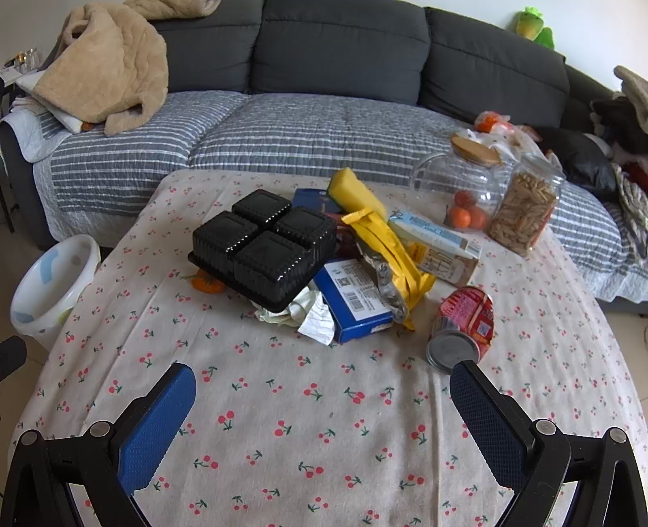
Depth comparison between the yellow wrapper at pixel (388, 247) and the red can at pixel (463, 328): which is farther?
The yellow wrapper is deeper.
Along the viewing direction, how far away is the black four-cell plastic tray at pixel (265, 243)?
I'd estimate 24.2 centimetres.
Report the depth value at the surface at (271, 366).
Somewhere near 24.0 centimetres.
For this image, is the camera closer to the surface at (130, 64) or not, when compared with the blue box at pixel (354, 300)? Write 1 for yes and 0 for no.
0
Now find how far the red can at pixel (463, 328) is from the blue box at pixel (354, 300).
They're about 10.8 centimetres apart.
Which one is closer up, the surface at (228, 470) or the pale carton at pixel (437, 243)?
The surface at (228, 470) is nearer.
